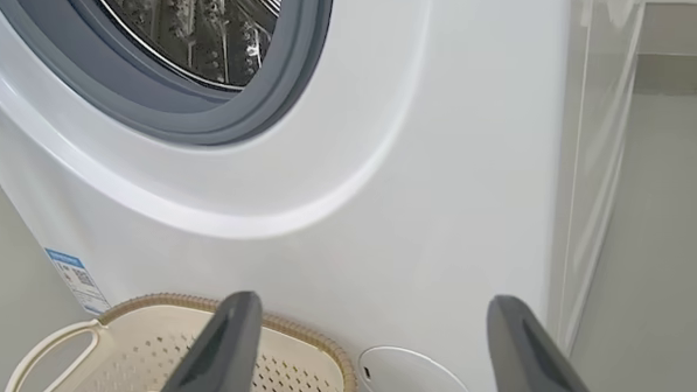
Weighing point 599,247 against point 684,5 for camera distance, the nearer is point 599,247.
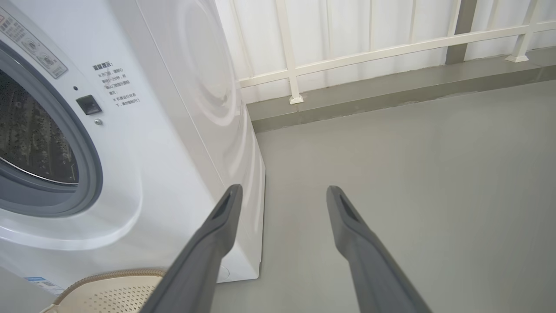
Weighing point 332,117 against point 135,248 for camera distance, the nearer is point 135,248.
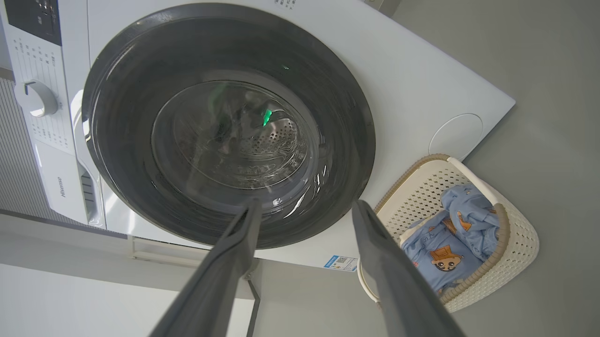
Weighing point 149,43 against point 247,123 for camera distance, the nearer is point 149,43.
